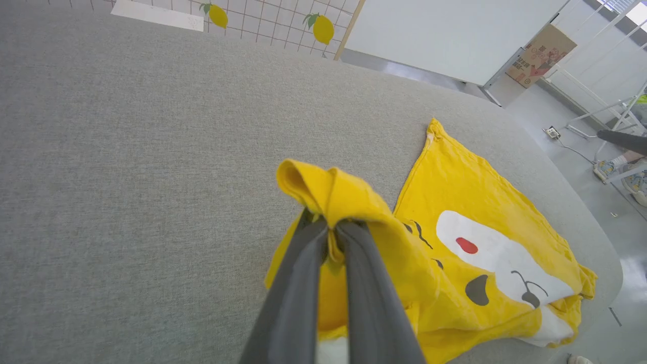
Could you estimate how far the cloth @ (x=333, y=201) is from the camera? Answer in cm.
8.1
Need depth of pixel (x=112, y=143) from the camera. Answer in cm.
18.7
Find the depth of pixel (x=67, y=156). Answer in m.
0.171
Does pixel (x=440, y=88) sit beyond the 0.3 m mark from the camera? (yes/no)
Yes
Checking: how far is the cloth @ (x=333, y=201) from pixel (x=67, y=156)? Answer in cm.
21.1
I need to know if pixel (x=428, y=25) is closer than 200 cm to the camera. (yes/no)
Yes
